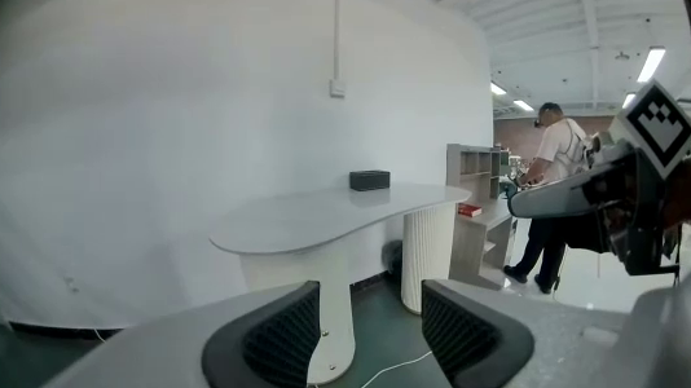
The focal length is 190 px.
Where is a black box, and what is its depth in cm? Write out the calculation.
Position in the image: (364, 181)
Endpoints: (350, 181), (388, 181)
Apparent span = 388 - 350 = 38 px
True span: about 22.7 cm
Distance from the camera = focal length * true span / apparent span = 190 * 22.7 / 38 = 113.5 cm
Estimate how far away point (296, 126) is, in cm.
97.4
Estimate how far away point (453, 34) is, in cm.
155.7
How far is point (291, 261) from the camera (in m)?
0.509
